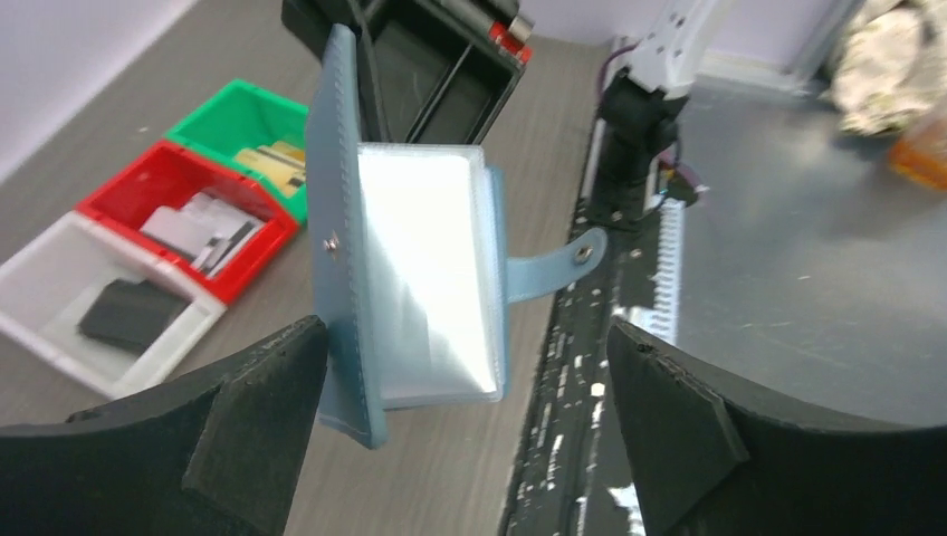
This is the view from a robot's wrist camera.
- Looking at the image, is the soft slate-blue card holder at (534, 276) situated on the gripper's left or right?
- I'd say right.
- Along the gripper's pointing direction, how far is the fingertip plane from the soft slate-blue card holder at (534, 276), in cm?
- 5.8 centimeters from the fingertips.
